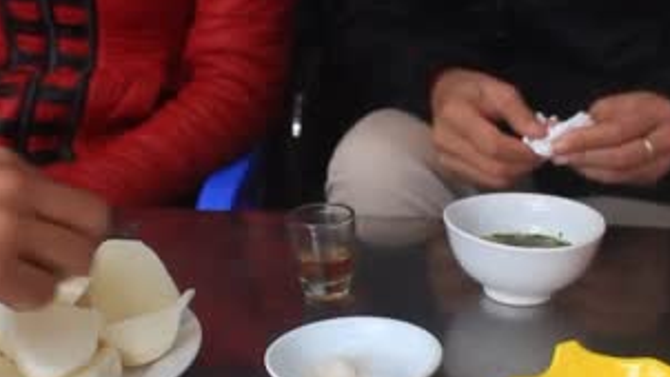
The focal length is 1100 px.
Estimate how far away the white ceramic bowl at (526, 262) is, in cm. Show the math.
Endpoints: (444, 228), (606, 228)
Actual span ≈ 16.5 cm
Span in pixels = 606 − 444 = 162 px
Depth = focal length × actual span / span in pixels = 1100 × 16.5 / 162 = 112.0 cm
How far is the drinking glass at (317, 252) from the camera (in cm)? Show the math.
Endpoints: (322, 202), (322, 302)
Actual span ≈ 10.6 cm
Span in pixels = 302 − 202 = 100 px
Depth = focal length × actual span / span in pixels = 1100 × 10.6 / 100 = 116.6 cm
